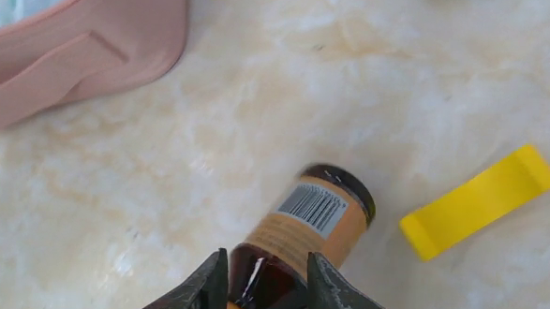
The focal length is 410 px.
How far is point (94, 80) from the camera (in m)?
0.27
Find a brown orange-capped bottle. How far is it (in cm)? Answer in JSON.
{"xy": [312, 213], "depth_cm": 18.9}
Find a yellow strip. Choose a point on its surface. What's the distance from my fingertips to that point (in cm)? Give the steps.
Where the fingertips would meet: pixel (267, 262), depth ≈ 14.9 cm
Yellow strip: pixel (479, 200), depth ≈ 21.2 cm
Forward = object depth − fingertip depth = 21.2 − 14.9 = 6.3 cm
Right of the fingertips ≈ 10.9 cm
Down from the fingertips ≈ -2.3 cm
Total distance = √(forward² + right² + down²) = √(6.3² + 10.9² + (-2.3)²) = 12.8 cm
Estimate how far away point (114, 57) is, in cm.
25.4
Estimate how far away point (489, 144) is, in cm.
22.7
